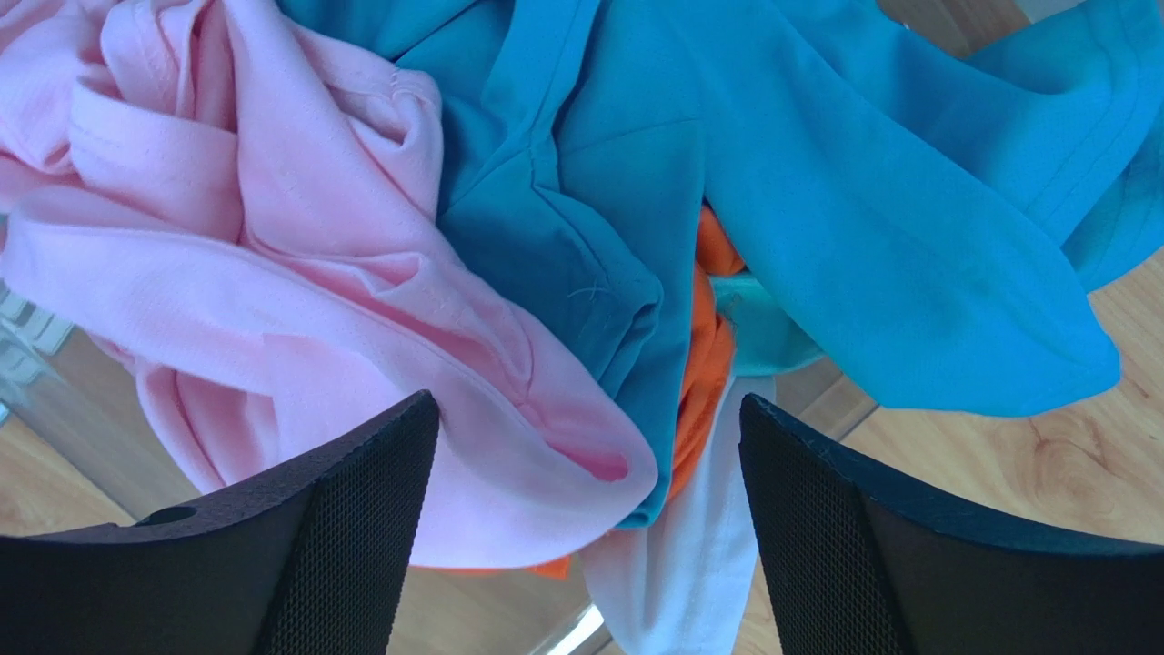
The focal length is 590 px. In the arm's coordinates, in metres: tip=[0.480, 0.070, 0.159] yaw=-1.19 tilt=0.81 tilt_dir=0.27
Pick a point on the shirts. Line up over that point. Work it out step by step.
Shirts: at (546, 246)
Spot straight below the gripper: (581, 396)
Error right in the image ~ -0.010 m
Error up in the image ~ 0.043 m
Image right, in the arm's axes = (cos(yaw), sin(yaw)) = (cos(-1.19), sin(-1.19)) = (0.372, -0.928)
Image up, in the arm's axes = (-sin(yaw), cos(yaw)) = (0.928, 0.372)
Move = error right * image right + error up * image up = -0.010 * (0.372, -0.928) + 0.043 * (0.928, 0.372) = (0.036, 0.025) m
Goal = tip + move = (0.480, 0.070) + (0.036, 0.025) = (0.516, 0.095) m
Distance to move = sqrt(0.036**2 + 0.025**2) = 0.044 m
Already lined up (within 0.02 m)? 0.044 >= 0.02, so no
